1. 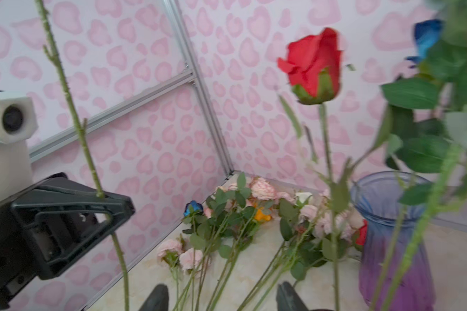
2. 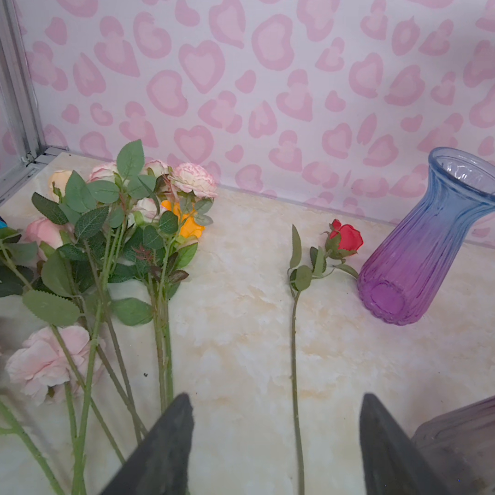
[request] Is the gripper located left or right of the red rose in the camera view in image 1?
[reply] left
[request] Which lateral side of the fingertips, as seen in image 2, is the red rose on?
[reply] right
